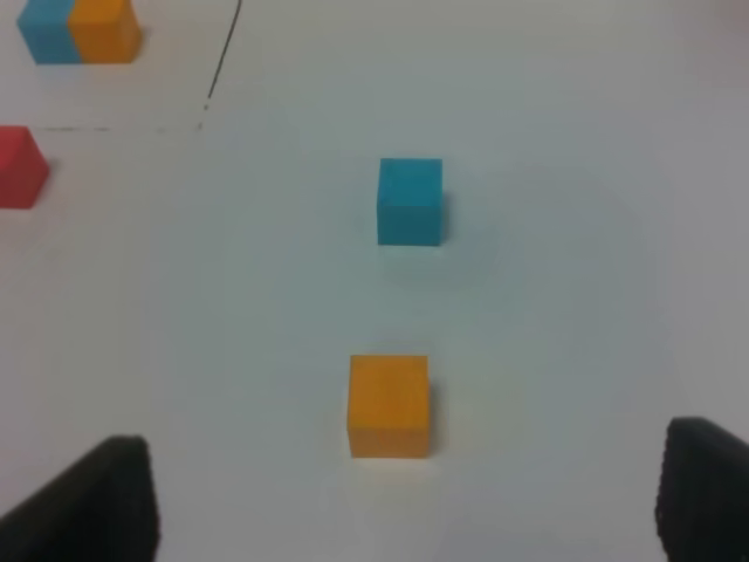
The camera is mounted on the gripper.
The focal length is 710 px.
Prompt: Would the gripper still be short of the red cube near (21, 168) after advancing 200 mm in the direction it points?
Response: Yes.

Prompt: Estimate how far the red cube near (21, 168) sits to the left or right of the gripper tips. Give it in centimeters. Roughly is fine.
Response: Left: 20 cm.

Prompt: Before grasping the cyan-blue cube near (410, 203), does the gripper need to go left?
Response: No.

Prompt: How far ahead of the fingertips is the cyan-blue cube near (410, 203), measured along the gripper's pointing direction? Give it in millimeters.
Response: 274 mm.

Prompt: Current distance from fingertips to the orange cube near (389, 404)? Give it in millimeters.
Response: 201 mm.

